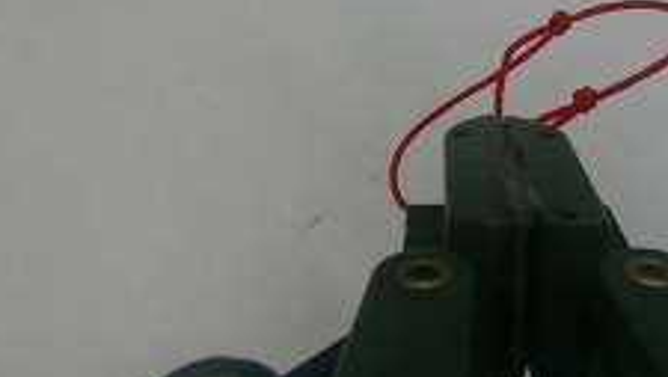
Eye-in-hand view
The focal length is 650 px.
From where the picture was taken, the spot at pixel (54, 360) is about 16.1cm away.
The distance between the lens and the spot at pixel (93, 57) is 19.2cm.
The spot at pixel (54, 360) lies at a distance from the spot at pixel (348, 268) of about 6.8cm.
Measured from the camera, the spot at pixel (22, 16) is 20.0cm away.
Seen from the camera, the spot at pixel (16, 28) lies at a depth of 19.9cm.
